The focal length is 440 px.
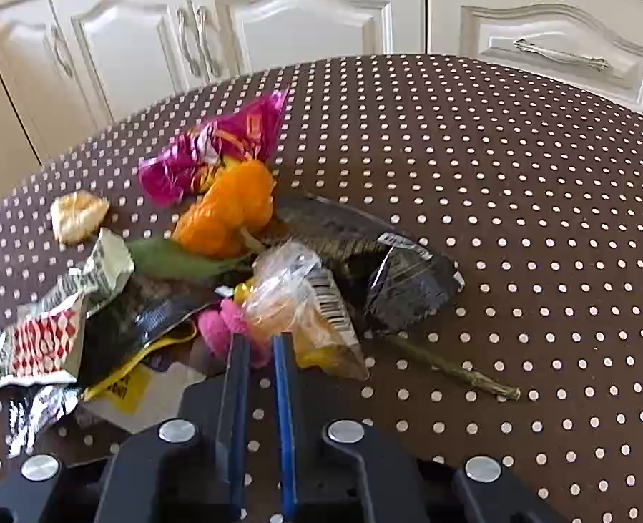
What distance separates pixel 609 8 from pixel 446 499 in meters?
0.626

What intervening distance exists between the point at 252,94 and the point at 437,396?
239 millimetres

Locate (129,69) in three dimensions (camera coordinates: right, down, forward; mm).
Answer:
(-404, -414, 821)

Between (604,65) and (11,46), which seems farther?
(11,46)

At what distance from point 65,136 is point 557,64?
4.025ft

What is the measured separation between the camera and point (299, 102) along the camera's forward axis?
11.00 inches

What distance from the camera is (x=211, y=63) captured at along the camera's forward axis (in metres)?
0.742

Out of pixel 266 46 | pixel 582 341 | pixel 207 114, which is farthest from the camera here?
pixel 266 46

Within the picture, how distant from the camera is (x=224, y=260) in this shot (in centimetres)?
15.9

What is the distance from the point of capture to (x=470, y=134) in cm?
24.3

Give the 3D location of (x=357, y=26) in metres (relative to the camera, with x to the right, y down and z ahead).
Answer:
(0.064, -0.349, 0.597)

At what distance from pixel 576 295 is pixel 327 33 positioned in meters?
0.597

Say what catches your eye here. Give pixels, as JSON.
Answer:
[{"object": "pink scrap", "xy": [219, 328]}, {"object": "clear plastic bag", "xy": [295, 295]}]

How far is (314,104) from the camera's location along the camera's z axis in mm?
276

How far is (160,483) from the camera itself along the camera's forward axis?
6.4 centimetres

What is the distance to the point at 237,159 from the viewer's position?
19.9cm

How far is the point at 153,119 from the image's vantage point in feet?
0.934

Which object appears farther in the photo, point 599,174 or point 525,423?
point 599,174
